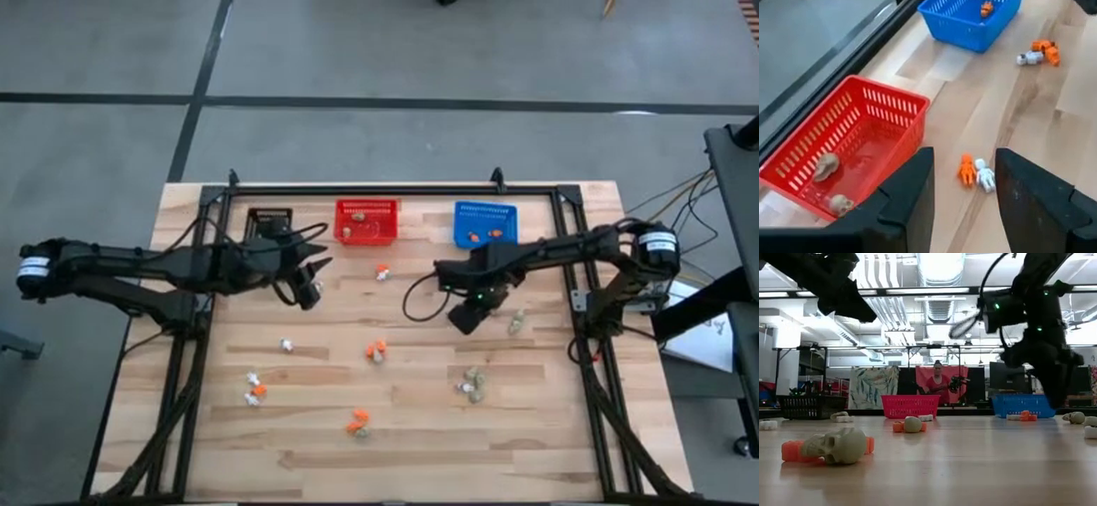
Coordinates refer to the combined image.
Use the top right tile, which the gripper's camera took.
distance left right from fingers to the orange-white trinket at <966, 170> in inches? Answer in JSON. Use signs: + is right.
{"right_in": 0.8}

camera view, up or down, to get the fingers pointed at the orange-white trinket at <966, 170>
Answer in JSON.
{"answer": "down"}

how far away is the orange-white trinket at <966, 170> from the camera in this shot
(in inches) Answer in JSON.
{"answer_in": 13.0}

